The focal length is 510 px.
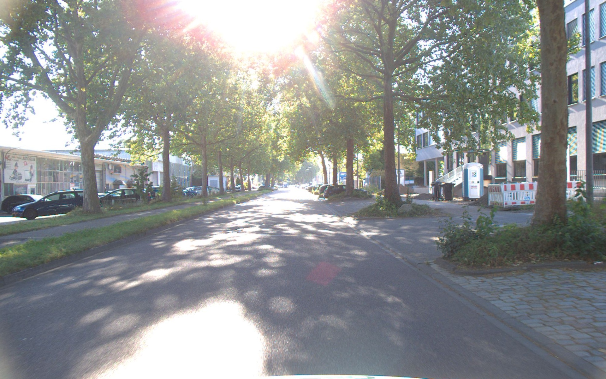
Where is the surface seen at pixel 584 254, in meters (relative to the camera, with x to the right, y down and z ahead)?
(4.79, 1.12, 8.83)

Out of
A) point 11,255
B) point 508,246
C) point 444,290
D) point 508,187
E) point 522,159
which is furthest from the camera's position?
point 522,159

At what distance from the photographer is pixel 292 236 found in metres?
15.5

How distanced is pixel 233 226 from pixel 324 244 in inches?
280

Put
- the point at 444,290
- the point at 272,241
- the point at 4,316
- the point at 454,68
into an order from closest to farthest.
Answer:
the point at 4,316
the point at 444,290
the point at 272,241
the point at 454,68

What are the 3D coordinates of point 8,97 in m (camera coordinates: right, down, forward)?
(-14.86, -4.21, 25.28)

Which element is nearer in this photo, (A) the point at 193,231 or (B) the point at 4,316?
(B) the point at 4,316

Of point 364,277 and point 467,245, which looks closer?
point 364,277

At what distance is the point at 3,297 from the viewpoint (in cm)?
757

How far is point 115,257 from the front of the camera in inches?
460

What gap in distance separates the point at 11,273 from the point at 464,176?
27.8 meters

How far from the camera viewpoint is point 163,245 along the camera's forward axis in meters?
13.8

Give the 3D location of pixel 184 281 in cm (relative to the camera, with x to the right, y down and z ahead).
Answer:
(-200, 147, 822)

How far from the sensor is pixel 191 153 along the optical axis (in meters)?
67.0

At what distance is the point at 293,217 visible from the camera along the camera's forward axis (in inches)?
981

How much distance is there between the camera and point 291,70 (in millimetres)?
20961

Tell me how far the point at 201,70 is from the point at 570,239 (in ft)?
57.5

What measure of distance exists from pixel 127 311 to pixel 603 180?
102ft

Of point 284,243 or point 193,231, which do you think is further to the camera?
point 193,231

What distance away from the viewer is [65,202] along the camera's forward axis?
2958 cm

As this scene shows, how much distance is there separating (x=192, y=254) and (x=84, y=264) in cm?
227

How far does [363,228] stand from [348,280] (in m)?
11.1

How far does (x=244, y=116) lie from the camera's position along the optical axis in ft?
165
